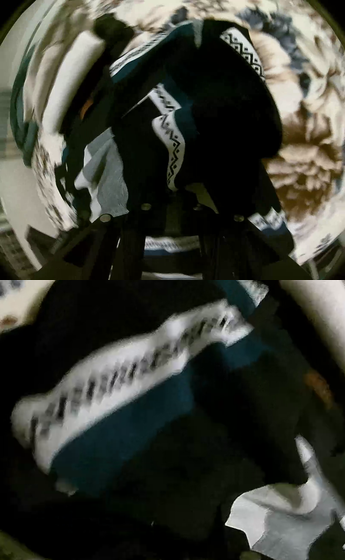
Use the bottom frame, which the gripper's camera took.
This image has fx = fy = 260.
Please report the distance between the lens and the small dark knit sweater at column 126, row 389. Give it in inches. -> 4 in
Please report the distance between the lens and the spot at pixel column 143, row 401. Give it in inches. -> 5 in
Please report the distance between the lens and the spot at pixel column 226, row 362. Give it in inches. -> 5 in
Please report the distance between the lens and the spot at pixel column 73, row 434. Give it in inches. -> 4 in
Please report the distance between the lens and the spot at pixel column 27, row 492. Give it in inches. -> 4 in
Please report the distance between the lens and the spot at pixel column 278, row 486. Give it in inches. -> 6 in
